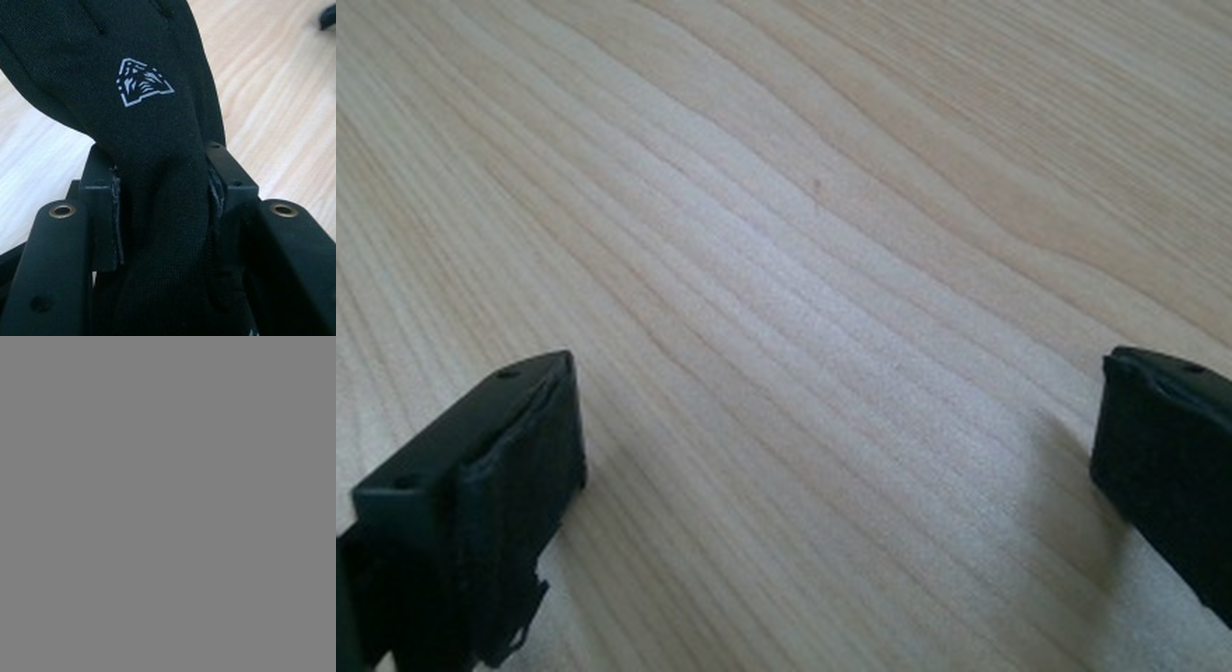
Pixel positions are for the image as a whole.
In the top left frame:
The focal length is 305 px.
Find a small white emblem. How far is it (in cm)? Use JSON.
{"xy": [143, 83], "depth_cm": 9.4}
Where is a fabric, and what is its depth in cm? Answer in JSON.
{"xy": [146, 140], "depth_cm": 9.1}
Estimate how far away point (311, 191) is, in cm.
26.1
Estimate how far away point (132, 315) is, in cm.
8.5
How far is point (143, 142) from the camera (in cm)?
9.1
